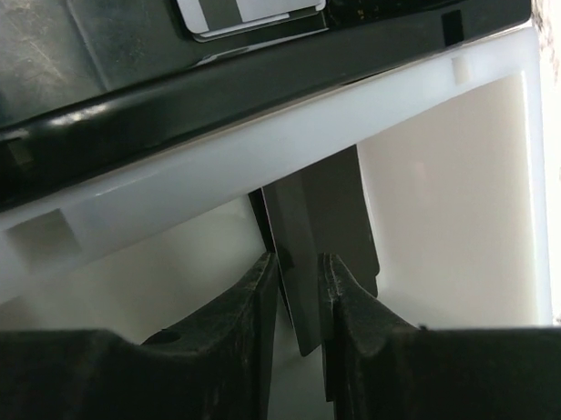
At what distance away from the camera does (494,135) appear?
11.4cm

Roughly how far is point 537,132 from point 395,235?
0.258 feet

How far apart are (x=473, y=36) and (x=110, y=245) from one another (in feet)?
0.295

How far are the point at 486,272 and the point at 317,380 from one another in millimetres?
93

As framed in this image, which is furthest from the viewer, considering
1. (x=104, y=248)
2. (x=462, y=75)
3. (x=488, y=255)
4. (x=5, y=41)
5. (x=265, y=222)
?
(x=265, y=222)

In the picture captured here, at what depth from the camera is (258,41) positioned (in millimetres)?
139

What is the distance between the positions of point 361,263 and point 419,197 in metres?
0.047

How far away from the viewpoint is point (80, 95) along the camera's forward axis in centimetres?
12.0

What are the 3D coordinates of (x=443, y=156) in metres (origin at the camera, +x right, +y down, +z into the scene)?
(0.057, -0.019, 0.134)

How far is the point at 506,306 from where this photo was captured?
137mm

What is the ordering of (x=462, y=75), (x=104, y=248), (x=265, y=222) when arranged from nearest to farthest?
(x=104, y=248) → (x=462, y=75) → (x=265, y=222)

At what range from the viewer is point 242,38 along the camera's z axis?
0.136 meters

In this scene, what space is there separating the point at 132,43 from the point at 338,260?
0.306 feet

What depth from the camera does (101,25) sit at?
120 millimetres

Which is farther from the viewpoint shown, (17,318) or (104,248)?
(17,318)

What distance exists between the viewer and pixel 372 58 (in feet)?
0.253

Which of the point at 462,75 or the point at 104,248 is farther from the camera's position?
the point at 462,75

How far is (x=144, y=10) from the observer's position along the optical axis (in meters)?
0.124

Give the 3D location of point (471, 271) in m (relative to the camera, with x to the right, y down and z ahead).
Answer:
(0.073, 0.024, 0.145)

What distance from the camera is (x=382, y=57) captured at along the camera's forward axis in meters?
0.078

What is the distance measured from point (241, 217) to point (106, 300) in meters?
0.053

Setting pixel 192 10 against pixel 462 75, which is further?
pixel 192 10

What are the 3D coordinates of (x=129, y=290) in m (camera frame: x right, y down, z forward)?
(-0.050, 0.027, 0.136)
